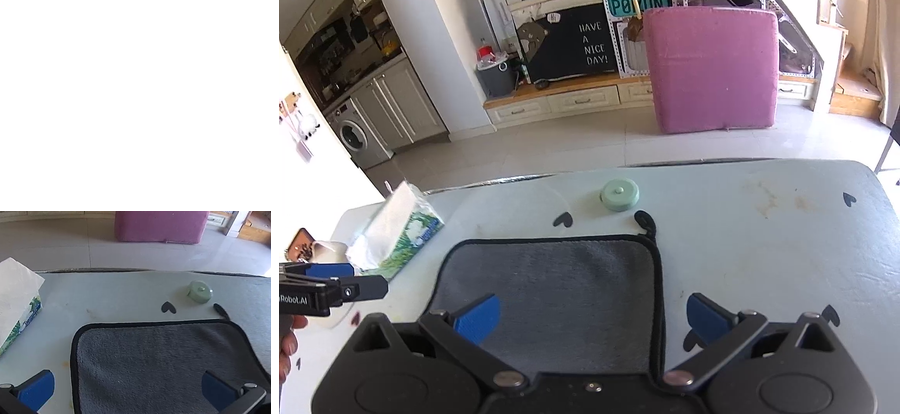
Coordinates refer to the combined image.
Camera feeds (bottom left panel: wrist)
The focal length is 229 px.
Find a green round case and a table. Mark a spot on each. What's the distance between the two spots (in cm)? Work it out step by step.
Green round case: pixel (200, 292), depth ≈ 41.2 cm
Table: pixel (116, 292), depth ≈ 39.1 cm
Difference across the image ≈ 15.7 cm
Depth difference = 41.2 - 39.1 = 2.1 cm
Distance = √(difference across the image² + depth difference²) = √(15.7² + 2.1²) = 15.8 cm
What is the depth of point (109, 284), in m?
0.399
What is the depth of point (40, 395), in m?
0.116
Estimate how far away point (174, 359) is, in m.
0.325
